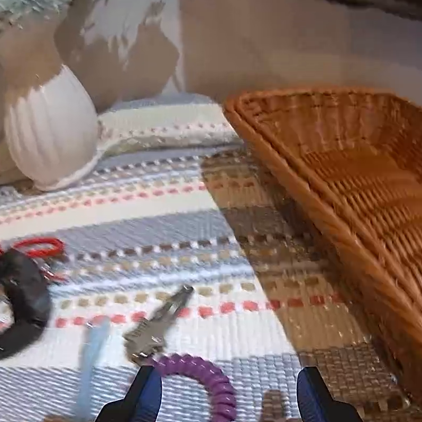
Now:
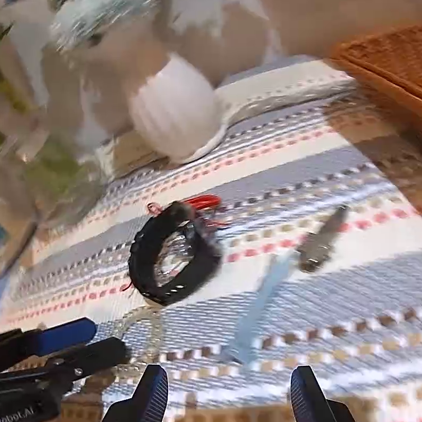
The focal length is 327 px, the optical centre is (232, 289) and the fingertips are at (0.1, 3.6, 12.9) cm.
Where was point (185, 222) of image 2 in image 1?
[11, 277]
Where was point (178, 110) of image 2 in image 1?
[51, 132]
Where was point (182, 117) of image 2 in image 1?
[53, 140]
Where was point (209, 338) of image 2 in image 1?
[25, 414]
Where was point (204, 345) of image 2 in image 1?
[19, 420]
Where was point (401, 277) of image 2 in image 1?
[235, 384]
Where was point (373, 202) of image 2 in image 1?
[222, 286]
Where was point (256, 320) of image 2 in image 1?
[72, 404]
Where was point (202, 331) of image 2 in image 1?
[19, 403]
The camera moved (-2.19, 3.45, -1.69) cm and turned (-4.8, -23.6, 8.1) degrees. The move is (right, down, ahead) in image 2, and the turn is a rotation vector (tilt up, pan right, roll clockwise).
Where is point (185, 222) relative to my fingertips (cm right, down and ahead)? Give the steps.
In image 1: (11, 277)
Lens distortion: too large to triangulate
Estimated depth ≈ 20.2 cm
Right of the camera = (x − centre x) × depth ÷ focal length = (185 − 232) × 20.2 ÷ 327 = -2.9 cm
Down from the camera = (y − centre y) × depth ÷ focal length = (222 − 289) × 20.2 ÷ 327 = -4.1 cm
Offset = (right, down, depth) − fingertips = (-2.9, -4.1, 20.2) − (0.1, 3.6, 12.9) = (-3.0, -7.7, 7.3) cm
If I closed now, would that point be between the fingertips? no
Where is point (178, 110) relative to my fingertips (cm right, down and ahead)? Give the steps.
In image 1: (51, 132)
Lens distortion: too large to triangulate
Estimated depth ≈ 27.9 cm
Right of the camera ≈ -5.2 cm
Down from the camera ≈ -17.3 cm
Offset = (right, down, depth) − fingertips = (-5.2, -17.3, 27.9) − (0.1, 3.6, 12.9) = (-5.3, -20.9, 15.0) cm
If I closed now, would that point be between the fingertips? no
